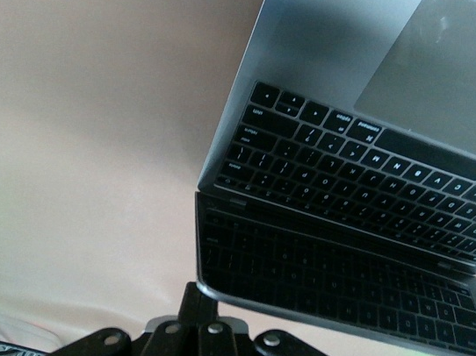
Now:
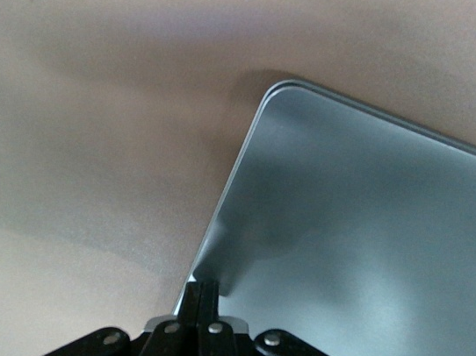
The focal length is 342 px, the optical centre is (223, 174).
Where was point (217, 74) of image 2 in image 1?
out of view
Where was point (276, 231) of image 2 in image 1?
[292, 46]
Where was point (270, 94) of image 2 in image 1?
out of view
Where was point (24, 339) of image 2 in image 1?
[102, 171]
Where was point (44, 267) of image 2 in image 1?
[125, 97]
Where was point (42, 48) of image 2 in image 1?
out of view
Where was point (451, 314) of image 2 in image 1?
[410, 112]
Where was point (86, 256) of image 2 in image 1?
[157, 84]
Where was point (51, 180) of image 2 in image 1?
[138, 17]
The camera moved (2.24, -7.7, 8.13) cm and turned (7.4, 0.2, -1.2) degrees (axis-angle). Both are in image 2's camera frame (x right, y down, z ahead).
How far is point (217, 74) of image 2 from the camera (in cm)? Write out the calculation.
Match in image 1: out of view, so can't triangulate
Estimated depth ≈ 11.7 cm
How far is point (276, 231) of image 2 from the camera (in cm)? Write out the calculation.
Match in image 1: (292, 46)
Lens distortion: small
Without the rotation = (292, 46) rotated by (-7.4, -0.2, 1.2) degrees = (290, 96)
Parallax in y = 96 − 231 = -135 px
Pixels from centre = 96 − 174 = -78 px
Depth = (focal length × move down − pixels from centre × move ahead) ÷ parallax = (342 × (-7.7) − (-78) × 8.13) ÷ (-135) = (-2633.4 − (-634.14)) ÷ (-135) = -1999.26 ÷ (-135) = 14.8 cm
